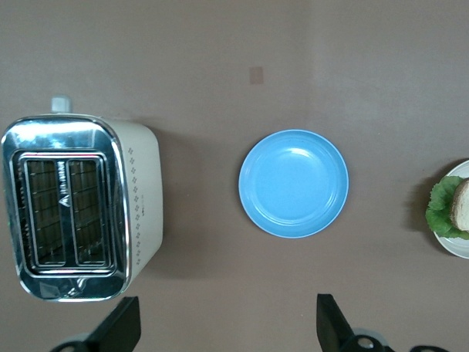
Question: How far left or right should I steer the arm to line up with the toaster near [82, 173]? Round it.
Answer: It's 21 centimetres left.

Question: Before grasping the blue plate near [294, 181], does the gripper need to go left?
Answer: no

Question: The blue plate near [294, 181]: how far in front of the fingers, along the direction the hand points? Round it.
Answer: 40 centimetres more.

Question: Tool frame: the toaster near [82, 173]'s up/down offset from the tool axis? Round it.
Answer: A correction of 6 centimetres up.

Question: The toaster near [82, 173]: still ahead of the fingertips after they advance 30 centimetres in the direction they face?
Answer: no

